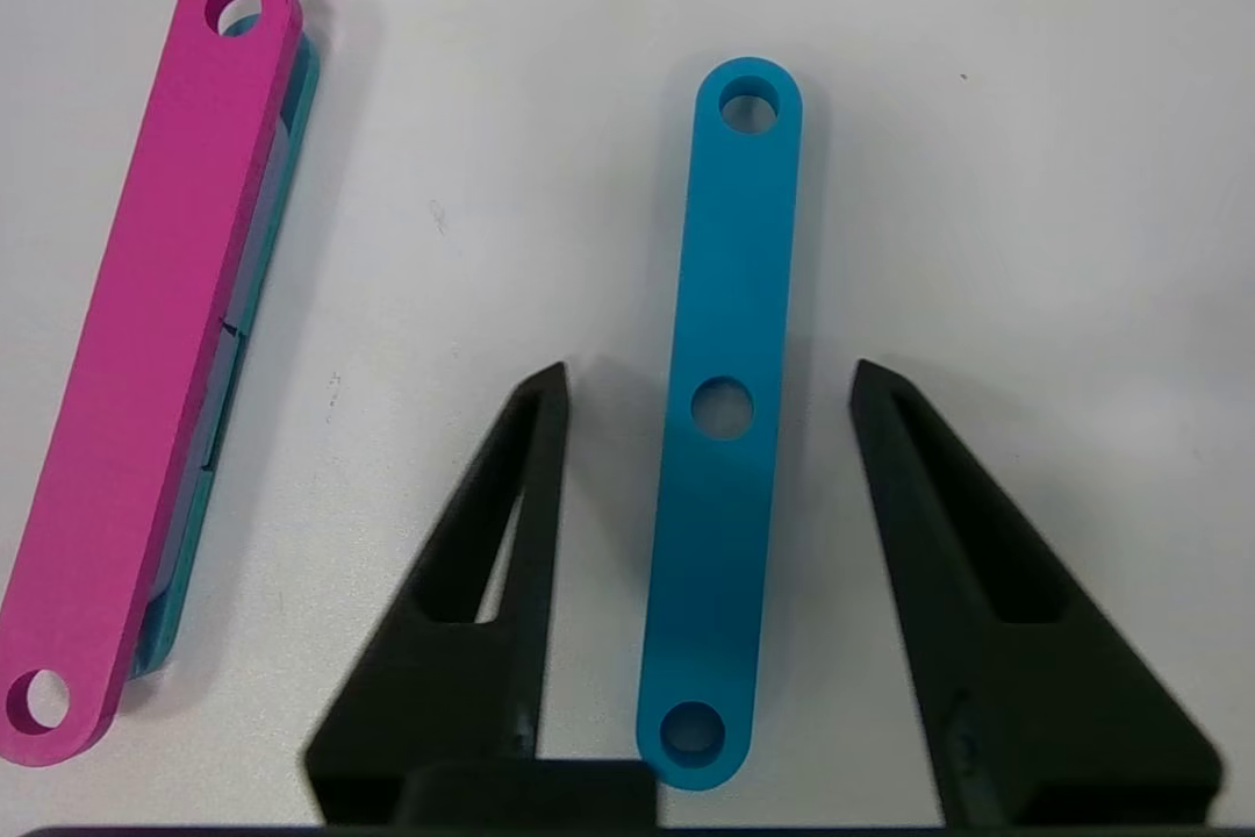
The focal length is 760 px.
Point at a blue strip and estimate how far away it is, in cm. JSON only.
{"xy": [719, 442], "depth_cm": 11.3}
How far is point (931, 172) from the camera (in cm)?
12.4
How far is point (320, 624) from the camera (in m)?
0.12
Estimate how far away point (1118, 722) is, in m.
0.08
